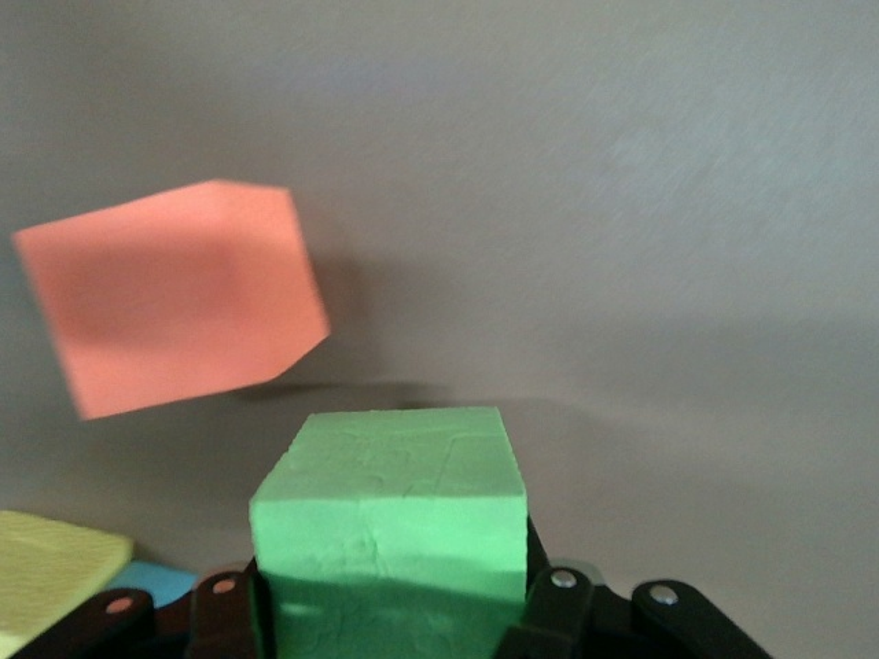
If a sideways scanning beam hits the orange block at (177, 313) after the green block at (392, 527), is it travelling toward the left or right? left
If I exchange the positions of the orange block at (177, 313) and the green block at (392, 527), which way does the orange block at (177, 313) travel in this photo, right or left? right
